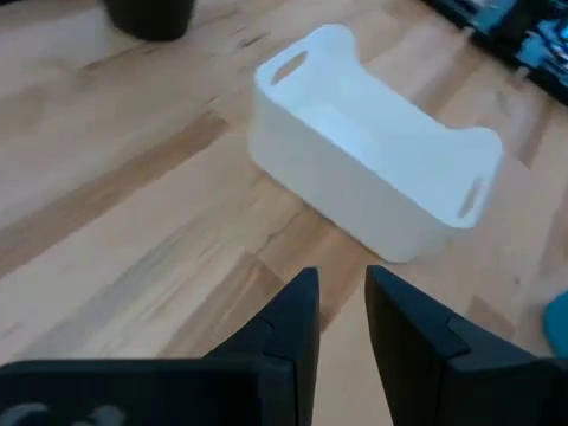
Need the closer of the spot at (535, 215) and the spot at (352, 327) to the camera.
spot at (352, 327)
How far into the scene is the spot at (153, 85), counting from the camera? Answer in m. Digits only.
0.381
Which one is less deep in the scene, the spot at (411, 305) or the spot at (20, 326)?
spot at (411, 305)
the depth at the spot at (256, 152)? Answer in m. Digits only.
0.326
please estimate depth for the spot at (354, 89)
Answer in m. Digits only.
0.394
How far is the spot at (20, 326) from the spot at (352, 327)? Answer in m. Digits only.
0.218
